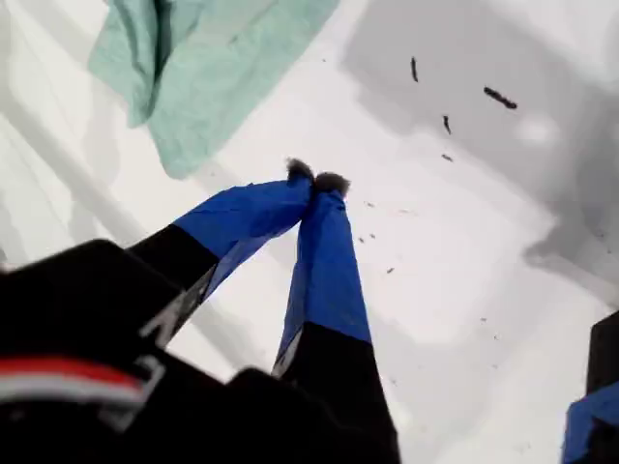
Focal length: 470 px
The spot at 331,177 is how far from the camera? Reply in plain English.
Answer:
That's 27.4 centimetres.
